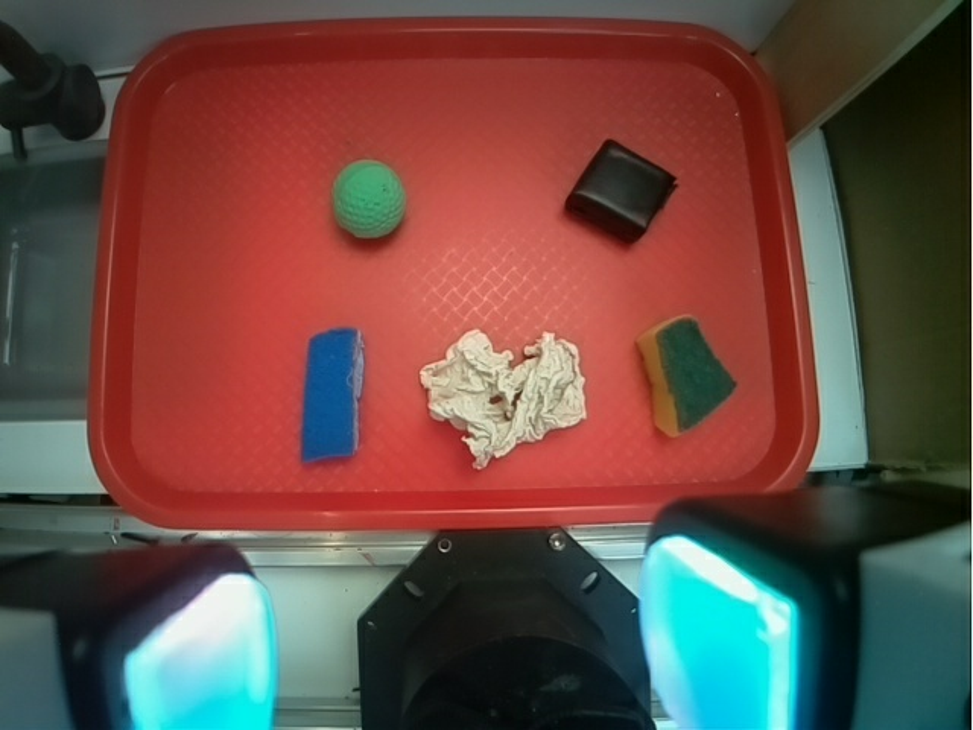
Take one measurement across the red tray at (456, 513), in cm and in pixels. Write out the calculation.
Actual size ≈ 41.6 cm
Edge pixels: (98, 275), (801, 275)
Apparent size = 801 − 98 = 703 px
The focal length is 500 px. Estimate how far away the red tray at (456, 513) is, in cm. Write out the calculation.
Depth = focal length × actual size / apparent size = 500 × 41.6 / 703 = 29.6 cm
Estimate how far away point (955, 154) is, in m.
0.222
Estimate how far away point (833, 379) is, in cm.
29.9
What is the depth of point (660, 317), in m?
0.296
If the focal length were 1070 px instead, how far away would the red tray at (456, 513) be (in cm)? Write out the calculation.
Depth = focal length × actual size / apparent size = 1070 × 41.6 / 703 = 63.3 cm
